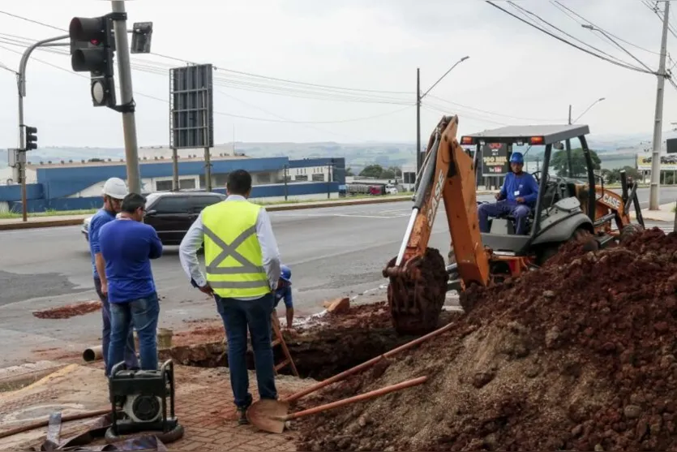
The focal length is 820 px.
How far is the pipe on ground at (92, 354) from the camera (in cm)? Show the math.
Edge pixels: (82, 353), (102, 353)
Physical size: about 21.9 cm
Apparent size = 102 - 82 = 20 px
Depth = focal length * physical size / apparent size = 820 * 21.9 / 20 = 897.9 cm
